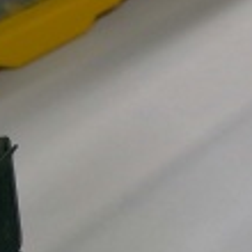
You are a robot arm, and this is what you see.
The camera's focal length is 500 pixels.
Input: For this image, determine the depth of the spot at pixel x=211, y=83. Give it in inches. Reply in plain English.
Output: From the lens, the spot at pixel x=211, y=83 is about 10.5 inches away.
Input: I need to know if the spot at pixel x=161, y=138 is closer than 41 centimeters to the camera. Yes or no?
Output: Yes.
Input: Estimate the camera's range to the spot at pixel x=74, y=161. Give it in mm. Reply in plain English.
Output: From where the picture was taken, the spot at pixel x=74, y=161 is about 246 millimeters away.
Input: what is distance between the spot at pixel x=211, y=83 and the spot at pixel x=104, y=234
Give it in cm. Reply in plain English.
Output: The distance separating the spot at pixel x=211, y=83 and the spot at pixel x=104, y=234 is roughly 10.2 centimeters.
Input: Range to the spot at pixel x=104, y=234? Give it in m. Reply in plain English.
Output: The camera is separated from the spot at pixel x=104, y=234 by 0.217 meters.
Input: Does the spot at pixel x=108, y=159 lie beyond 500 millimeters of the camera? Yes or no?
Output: No.
